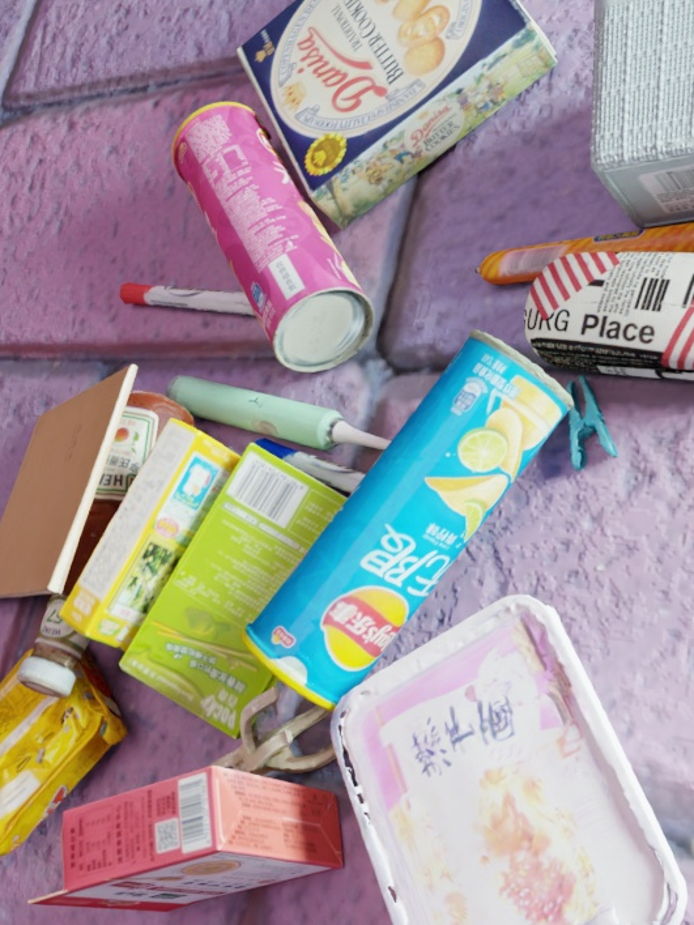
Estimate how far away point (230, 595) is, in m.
0.703
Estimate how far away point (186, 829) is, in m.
0.621
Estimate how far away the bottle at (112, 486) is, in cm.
77.7
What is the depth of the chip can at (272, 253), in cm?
81.1
